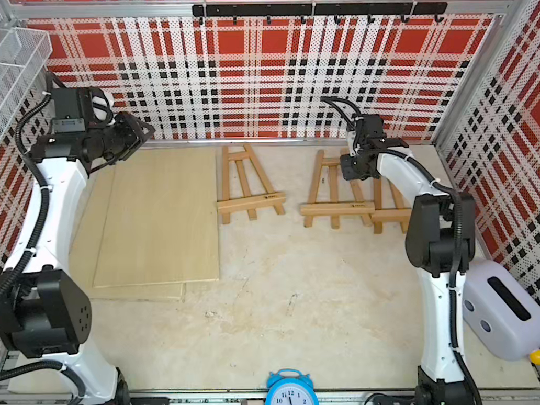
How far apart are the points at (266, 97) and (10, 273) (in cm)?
86.9
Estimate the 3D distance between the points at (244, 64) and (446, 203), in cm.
64.6
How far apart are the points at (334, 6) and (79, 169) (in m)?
0.677
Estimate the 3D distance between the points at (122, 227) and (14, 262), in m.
0.551
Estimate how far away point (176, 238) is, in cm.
100.7
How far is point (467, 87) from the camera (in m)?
1.075
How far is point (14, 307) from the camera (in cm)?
48.9
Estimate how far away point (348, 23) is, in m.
0.976
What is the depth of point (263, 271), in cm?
95.3
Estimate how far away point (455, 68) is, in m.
1.072
